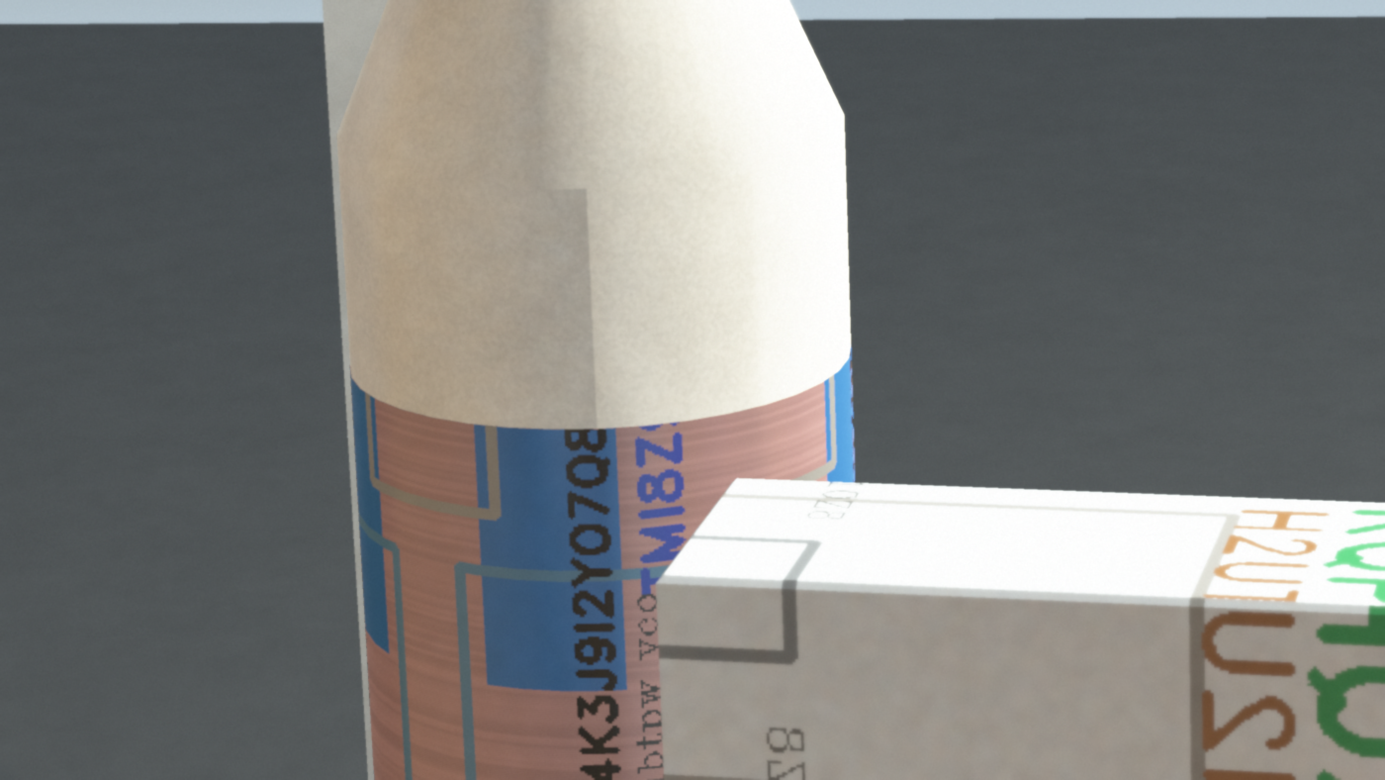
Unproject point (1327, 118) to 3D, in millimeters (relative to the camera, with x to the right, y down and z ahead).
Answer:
(582, -249, 4674)

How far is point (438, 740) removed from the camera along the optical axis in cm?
76.2

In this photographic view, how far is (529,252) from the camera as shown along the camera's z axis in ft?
2.40

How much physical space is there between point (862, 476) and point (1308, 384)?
1.293ft

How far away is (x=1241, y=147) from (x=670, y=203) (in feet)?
12.75

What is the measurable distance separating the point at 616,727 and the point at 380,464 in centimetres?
5.3

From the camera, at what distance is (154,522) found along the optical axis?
364.6 cm

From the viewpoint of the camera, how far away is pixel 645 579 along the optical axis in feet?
2.44

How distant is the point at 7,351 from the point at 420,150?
3390 mm

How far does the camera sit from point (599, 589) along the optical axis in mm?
744

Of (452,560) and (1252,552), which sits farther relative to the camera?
(452,560)

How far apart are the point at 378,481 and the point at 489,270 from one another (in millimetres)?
44

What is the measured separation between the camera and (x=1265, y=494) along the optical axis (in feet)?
11.85

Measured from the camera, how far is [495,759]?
2.481 feet

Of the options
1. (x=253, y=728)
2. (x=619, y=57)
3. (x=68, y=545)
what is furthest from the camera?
(x=68, y=545)

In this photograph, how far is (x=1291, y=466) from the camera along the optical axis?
144.53 inches

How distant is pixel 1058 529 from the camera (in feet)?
1.91

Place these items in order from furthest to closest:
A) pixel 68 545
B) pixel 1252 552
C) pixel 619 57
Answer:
pixel 68 545 > pixel 619 57 > pixel 1252 552

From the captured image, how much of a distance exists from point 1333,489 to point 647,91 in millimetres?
2925

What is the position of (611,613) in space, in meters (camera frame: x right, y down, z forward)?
(-0.012, 0.033, 0.745)

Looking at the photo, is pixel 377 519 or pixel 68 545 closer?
pixel 377 519

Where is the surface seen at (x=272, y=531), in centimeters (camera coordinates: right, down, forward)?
(-29.8, 10.0, 361.6)

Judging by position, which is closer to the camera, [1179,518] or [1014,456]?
[1179,518]
